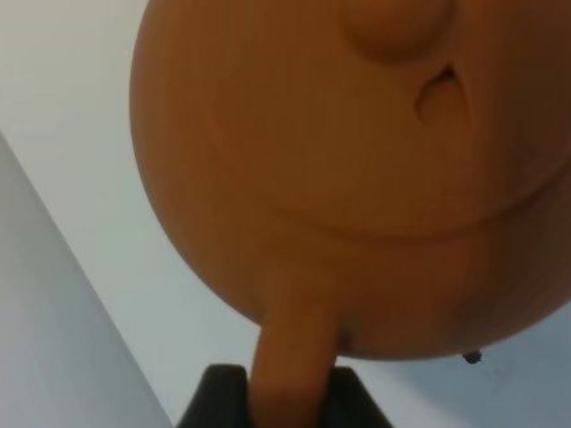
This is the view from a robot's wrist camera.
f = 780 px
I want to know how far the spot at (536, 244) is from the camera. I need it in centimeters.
10.7 centimeters
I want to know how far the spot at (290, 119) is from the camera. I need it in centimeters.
10.2 centimeters
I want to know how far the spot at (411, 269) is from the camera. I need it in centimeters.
10.4 centimeters
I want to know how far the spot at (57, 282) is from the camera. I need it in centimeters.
43.0 centimeters
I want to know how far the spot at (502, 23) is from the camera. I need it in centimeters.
10.3 centimeters
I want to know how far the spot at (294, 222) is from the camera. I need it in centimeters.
10.2 centimeters
